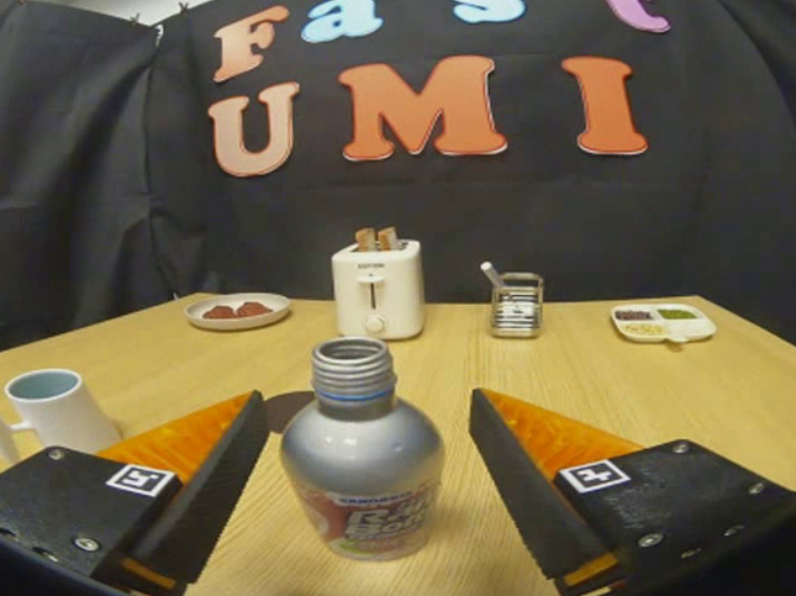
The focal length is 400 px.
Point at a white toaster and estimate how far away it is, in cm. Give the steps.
Pixel: (378, 289)
Edge pixels: (335, 295), (422, 287)
Size in pixels = sqrt((422 - 335)^2 + (295 - 287)^2) = 87 px
Actual size ≈ 13.4 cm
Depth = focal length * actual size / size in pixels = 400 * 13.4 / 87 = 61.6 cm
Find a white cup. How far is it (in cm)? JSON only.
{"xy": [52, 410], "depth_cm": 24.3}
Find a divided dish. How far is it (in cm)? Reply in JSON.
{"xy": [663, 322], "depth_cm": 49.0}
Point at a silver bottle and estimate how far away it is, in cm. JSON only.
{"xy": [360, 464], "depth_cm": 14.2}
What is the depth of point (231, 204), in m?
1.075
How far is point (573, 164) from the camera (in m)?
0.763
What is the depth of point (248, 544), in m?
0.192
